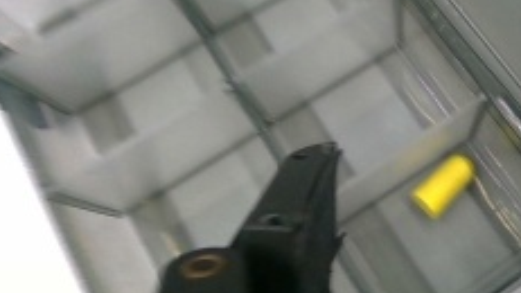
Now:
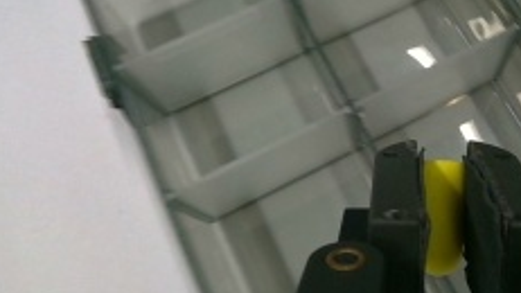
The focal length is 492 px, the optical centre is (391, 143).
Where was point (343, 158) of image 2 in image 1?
[250, 141]
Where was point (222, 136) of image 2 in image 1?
[129, 130]
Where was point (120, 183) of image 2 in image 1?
[30, 188]
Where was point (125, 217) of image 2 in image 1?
[36, 221]
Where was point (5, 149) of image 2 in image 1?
out of view
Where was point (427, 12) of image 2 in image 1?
out of view
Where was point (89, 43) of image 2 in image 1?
out of view
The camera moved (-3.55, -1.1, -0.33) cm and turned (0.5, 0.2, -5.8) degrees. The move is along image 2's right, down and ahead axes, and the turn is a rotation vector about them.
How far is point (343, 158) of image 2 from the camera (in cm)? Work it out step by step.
Match in image 1: (250, 141)
Lens distortion: small
Corrected for the turn = (250, 141) rotated by (-0.5, -0.2, 5.8) degrees = (249, 131)
Parallax in x = 249 - 343 = -94 px
Pixels from centre = 249 - 391 = -142 px
Depth = (focal length * move right - pixels from centre * move ahead) / parallax = (492 * (-3.55) - (-142) * (-0.33)) / (-94) = (-1746.6 - 46.86) / (-94) = -1793.46 / (-94) = 19.1 cm
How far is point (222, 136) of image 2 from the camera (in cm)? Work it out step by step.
Match in image 1: (129, 130)
Lens distortion: small
Corrected for the turn = (129, 130) rotated by (-0.5, -0.2, 5.8) degrees = (129, 108)
Parallax in x = 129 - 222 = -93 px
Pixels from centre = 129 - 391 = -262 px
Depth = (focal length * move right - pixels from centre * move ahead) / parallax = (492 * (-3.55) - (-262) * (-0.33)) / (-93) = (-1746.6 - 86.46) / (-93) = -1833.06 / (-93) = 19.7 cm
